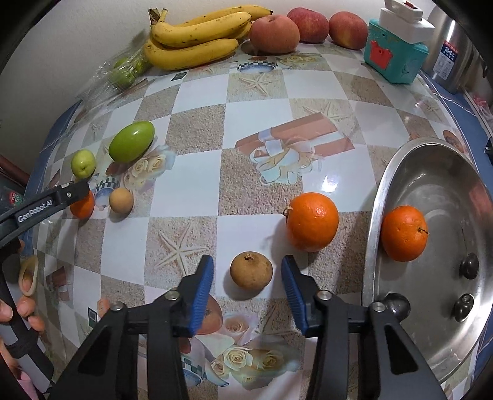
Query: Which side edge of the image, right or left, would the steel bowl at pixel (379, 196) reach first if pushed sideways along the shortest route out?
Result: right
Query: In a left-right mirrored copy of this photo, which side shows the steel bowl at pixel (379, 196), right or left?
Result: left
